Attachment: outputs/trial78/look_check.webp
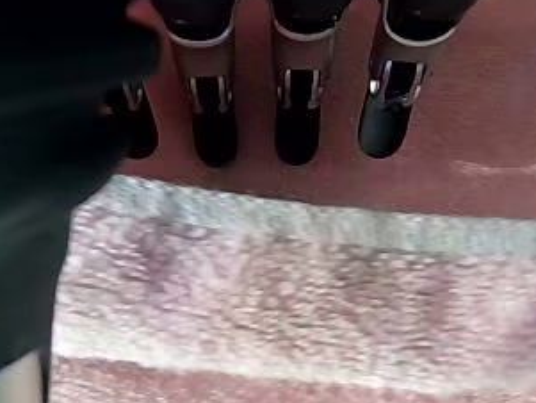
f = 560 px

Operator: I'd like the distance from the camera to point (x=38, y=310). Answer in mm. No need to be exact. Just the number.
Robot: 67
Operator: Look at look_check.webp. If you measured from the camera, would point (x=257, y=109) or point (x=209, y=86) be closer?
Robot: point (x=209, y=86)
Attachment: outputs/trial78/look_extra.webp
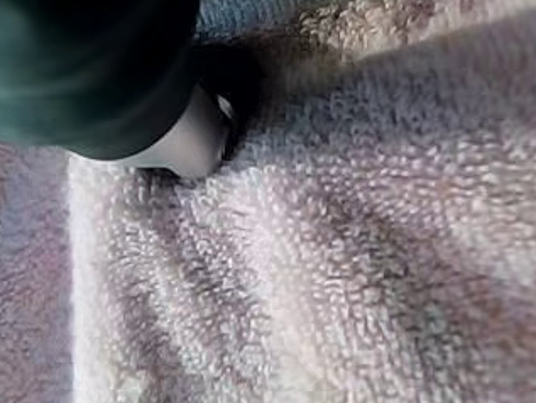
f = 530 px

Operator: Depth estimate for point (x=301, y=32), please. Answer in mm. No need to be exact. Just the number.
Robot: 87
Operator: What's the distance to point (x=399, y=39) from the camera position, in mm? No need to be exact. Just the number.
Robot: 85
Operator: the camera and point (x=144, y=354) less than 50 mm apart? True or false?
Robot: False.
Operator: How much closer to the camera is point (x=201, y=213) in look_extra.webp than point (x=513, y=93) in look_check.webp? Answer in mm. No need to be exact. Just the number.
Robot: 60
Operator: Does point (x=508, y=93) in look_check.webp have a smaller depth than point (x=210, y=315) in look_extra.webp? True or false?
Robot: False.
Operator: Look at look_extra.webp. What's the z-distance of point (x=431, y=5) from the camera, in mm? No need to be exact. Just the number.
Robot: 85
